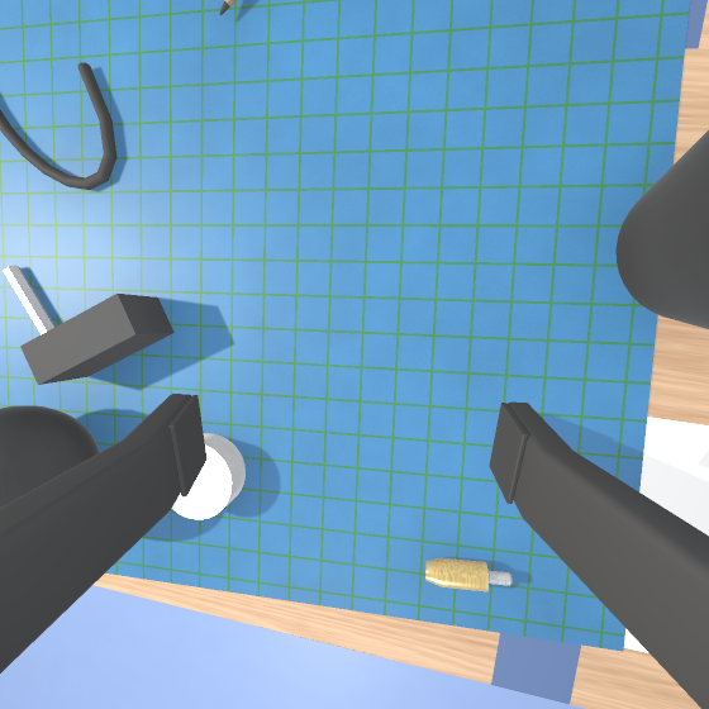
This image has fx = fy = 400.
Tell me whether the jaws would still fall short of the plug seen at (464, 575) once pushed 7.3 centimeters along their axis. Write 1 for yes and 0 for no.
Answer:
0
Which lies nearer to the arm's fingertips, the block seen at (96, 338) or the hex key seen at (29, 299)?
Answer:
block
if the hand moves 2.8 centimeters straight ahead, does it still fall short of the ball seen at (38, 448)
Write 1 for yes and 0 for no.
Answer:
1
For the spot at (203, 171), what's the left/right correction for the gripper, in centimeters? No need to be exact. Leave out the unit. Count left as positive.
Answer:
7
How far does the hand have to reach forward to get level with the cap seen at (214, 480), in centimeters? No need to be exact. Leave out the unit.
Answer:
6
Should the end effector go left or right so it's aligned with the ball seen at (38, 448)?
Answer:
left
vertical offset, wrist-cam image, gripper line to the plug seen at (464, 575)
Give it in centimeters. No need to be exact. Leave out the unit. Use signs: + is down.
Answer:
10
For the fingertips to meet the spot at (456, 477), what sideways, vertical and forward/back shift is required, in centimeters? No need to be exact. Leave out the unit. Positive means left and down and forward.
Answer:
(-5, 6, 5)
